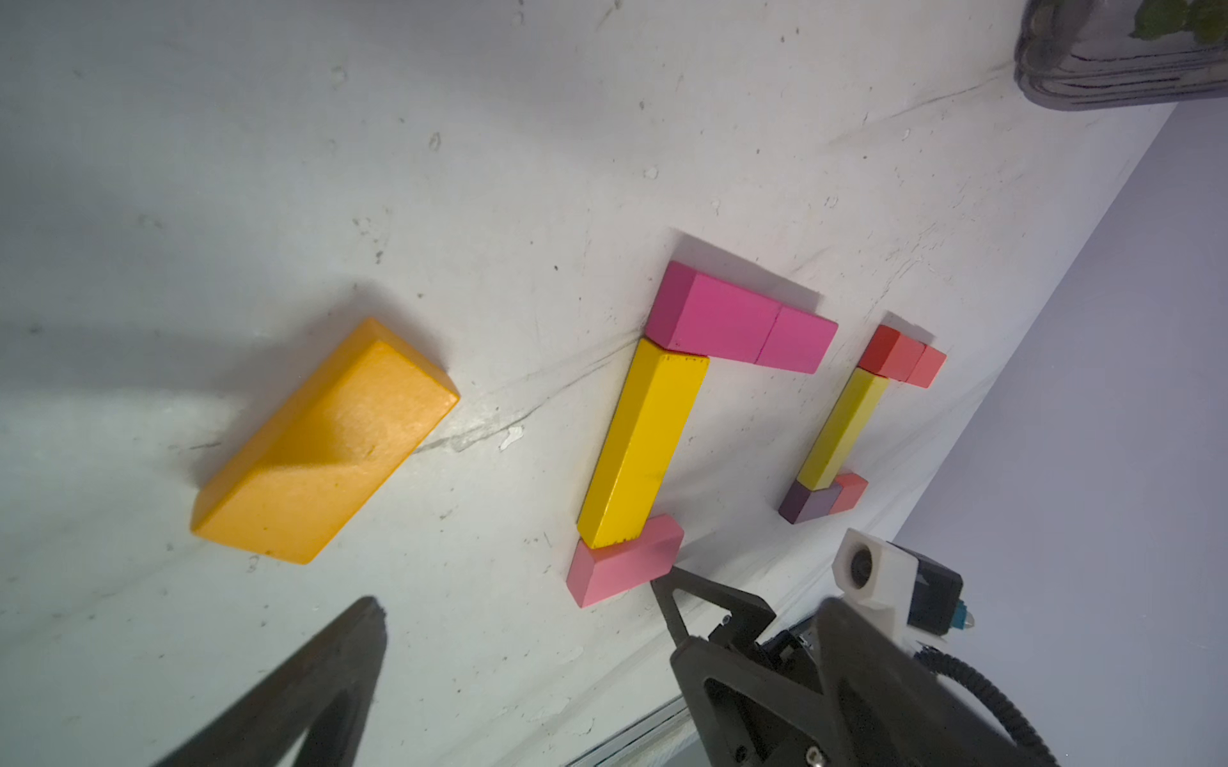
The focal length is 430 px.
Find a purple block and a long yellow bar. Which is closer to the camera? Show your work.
Purple block: pixel (710, 317), depth ≈ 16.3 cm
Long yellow bar: pixel (863, 390), depth ≈ 29.1 cm
Compare the depths: 16.3 < 29.1
Closer to the camera: purple block
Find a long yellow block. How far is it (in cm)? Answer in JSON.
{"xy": [368, 406], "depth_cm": 10.7}
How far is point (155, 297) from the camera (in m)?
0.087
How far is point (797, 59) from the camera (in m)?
0.151
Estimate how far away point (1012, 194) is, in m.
0.318
